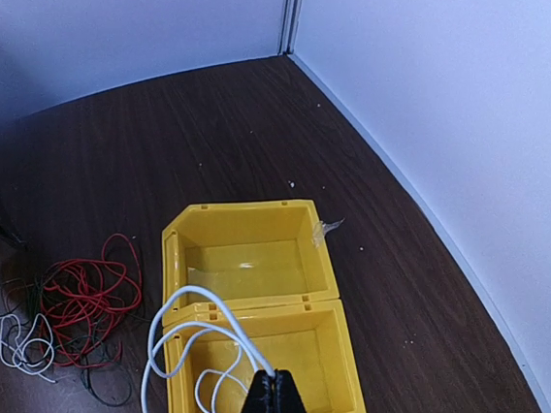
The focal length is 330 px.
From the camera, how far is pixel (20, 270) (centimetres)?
34.5 centimetres
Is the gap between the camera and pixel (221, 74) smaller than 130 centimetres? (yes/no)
yes
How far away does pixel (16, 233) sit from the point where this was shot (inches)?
9.7 inches
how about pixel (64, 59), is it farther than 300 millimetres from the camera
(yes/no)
yes
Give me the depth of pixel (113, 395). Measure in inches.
11.2 inches
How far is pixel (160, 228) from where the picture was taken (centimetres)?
41.7 centimetres
